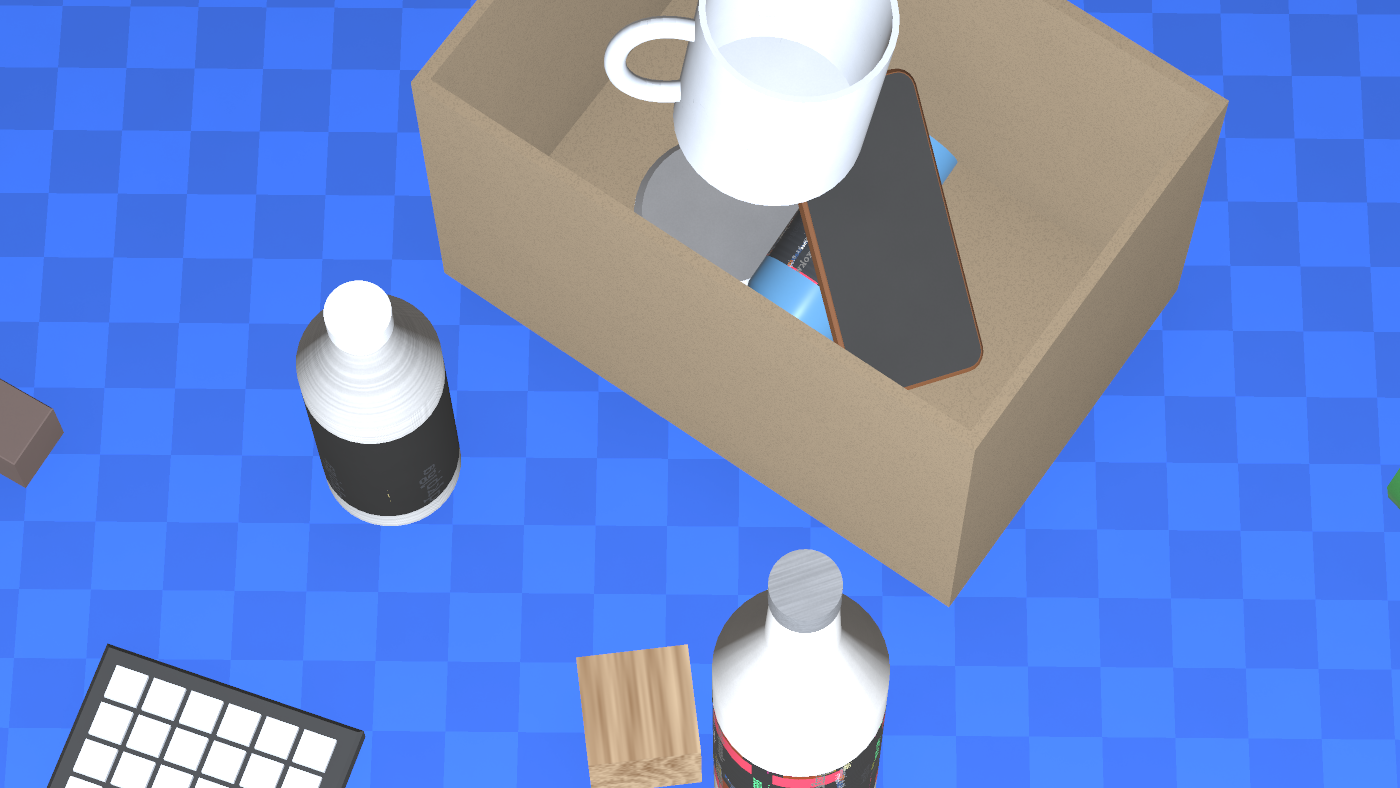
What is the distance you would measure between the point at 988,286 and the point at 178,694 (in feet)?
1.445

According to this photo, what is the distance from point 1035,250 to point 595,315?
23.6 centimetres

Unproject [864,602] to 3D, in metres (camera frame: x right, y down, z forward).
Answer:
(0.079, 0.100, 1.914)

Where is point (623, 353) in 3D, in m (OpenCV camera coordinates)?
(-0.036, -0.019, 1.902)

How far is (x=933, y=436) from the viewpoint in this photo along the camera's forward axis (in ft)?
5.659

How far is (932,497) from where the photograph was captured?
1.793 metres

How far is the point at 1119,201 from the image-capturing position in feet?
6.263

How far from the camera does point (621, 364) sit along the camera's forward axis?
6.294ft

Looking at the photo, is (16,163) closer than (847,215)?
No

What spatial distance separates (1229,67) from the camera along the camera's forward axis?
201.2 cm

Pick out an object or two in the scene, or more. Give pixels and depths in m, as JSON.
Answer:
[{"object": "block", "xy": [640, 718], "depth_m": 1.840}, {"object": "mug", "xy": [754, 120], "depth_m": 1.746}]

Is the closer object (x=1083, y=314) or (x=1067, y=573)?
(x=1083, y=314)

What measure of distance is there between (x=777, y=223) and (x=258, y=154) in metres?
0.266

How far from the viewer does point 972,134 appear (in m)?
1.952

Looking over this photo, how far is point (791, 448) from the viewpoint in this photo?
6.108 ft

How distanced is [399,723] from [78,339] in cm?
25.4

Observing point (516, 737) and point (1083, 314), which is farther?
point (516, 737)

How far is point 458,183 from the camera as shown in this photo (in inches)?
72.66
